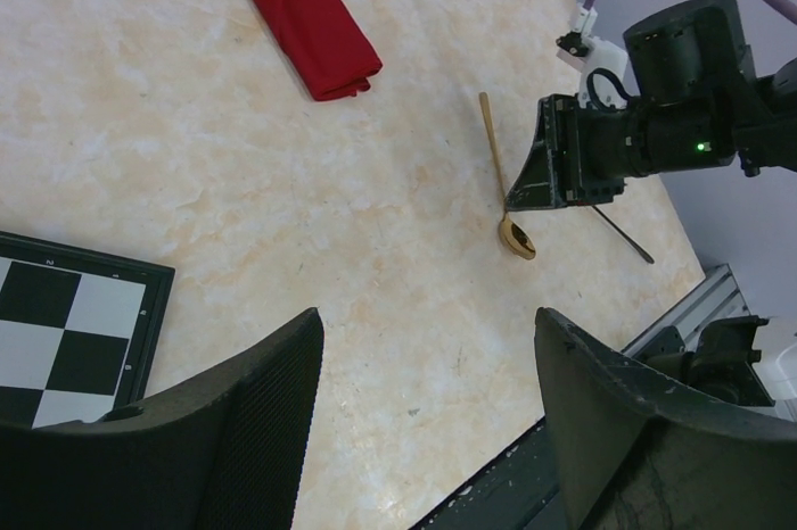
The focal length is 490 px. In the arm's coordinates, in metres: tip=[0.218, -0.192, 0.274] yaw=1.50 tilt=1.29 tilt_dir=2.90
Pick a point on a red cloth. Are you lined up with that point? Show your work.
Red cloth: pixel (315, 30)
Going straight down, the gripper lands at: (243, 393)
Gap right in the image ≈ 0.015 m
Gap up in the image ≈ 0.331 m
Image right, in the arm's axes = (cos(yaw), sin(yaw)) = (cos(1.50), sin(1.50)) = (0.071, 0.997)
Image up, in the arm's axes = (-sin(yaw), cos(yaw)) = (-0.997, 0.071)
Move = gap right × image right + gap up × image up = 0.015 × (0.071, 0.997) + 0.331 × (-0.997, 0.071) = (-0.329, 0.038) m
Target = tip + move = (0.218, -0.192) + (-0.329, 0.038) = (-0.111, -0.154) m
Distance to move = √((-0.329)² + 0.038²) = 0.331 m
Lined up (within 0.02 m)? 0.331 ≥ 0.02, so no
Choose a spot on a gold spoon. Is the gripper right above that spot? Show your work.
Gold spoon: pixel (512, 237)
Going straight down, the gripper lands at: (243, 393)
Gap right in the image ≈ 0.252 m
Gap up in the image ≈ 0.176 m
Image right, in the arm's axes = (cos(yaw), sin(yaw)) = (cos(1.50), sin(1.50)) = (0.071, 0.997)
Image up, in the arm's axes = (-sin(yaw), cos(yaw)) = (-0.997, 0.071)
Move = gap right × image right + gap up × image up = 0.252 × (0.071, 0.997) + 0.176 × (-0.997, 0.071) = (-0.158, 0.264) m
Target = tip + move = (0.218, -0.192) + (-0.158, 0.264) = (0.060, 0.072) m
Distance to move = √((-0.158)² + 0.264²) = 0.308 m
Lined up (within 0.02 m)? 0.308 ≥ 0.02, so no
